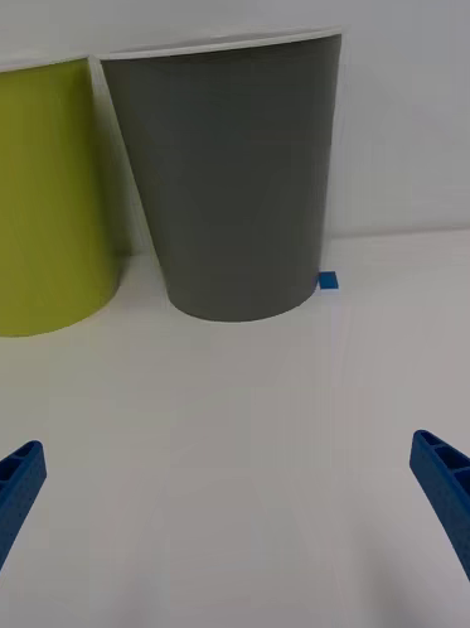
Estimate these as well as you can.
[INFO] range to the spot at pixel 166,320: 47.0 cm.
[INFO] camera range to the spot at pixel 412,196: 57.9 cm.
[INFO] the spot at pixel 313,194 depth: 42.2 cm.
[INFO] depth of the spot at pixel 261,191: 38.7 cm.
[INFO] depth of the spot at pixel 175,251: 43.6 cm.
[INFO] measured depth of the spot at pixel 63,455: 33.0 cm.
